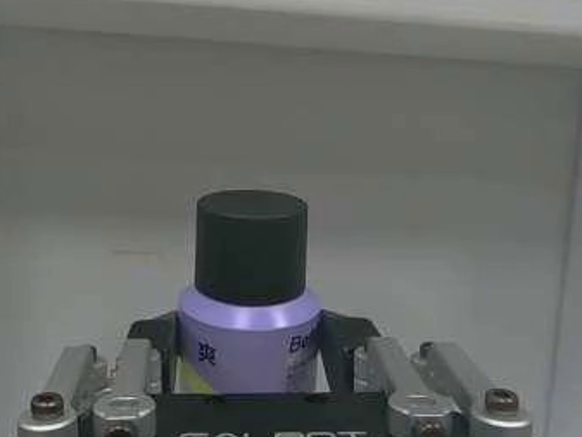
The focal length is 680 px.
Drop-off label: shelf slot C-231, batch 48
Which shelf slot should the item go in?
Slot C-231

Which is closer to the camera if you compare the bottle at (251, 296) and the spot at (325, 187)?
The bottle at (251, 296).

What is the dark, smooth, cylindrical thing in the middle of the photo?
It is the cap of a bottle.

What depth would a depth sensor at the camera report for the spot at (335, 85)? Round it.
Approximately 31 cm.

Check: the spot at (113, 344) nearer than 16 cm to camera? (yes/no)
No.

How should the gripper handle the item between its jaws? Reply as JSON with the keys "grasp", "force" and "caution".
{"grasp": "hold it by the sides of its body", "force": "gentle but firm", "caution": "keep it upright and avoid pulling on the top"}

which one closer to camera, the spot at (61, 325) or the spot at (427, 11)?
The spot at (427, 11).

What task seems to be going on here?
A gripper seems to be picking up or placing a small container in a pale, plain space.

